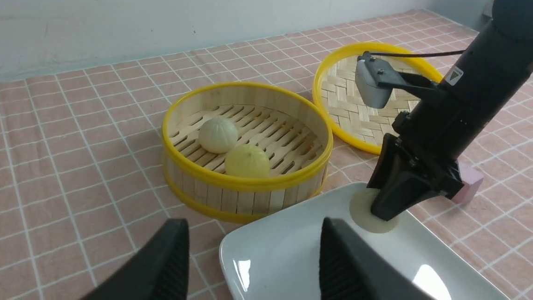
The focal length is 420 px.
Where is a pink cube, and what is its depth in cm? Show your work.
Pixel: (471, 177)
Edge pixels: (464, 202), (471, 167)
Size in pixels = sqrt((471 - 464)^2 + (202 - 167)^2) = 36 px
Real size: about 4.6 cm
Distance = focal length * real size / size in pixels = 420 * 4.6 / 36 = 53.7 cm
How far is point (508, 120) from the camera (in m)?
0.720
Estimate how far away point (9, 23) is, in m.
0.674
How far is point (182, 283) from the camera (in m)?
0.108
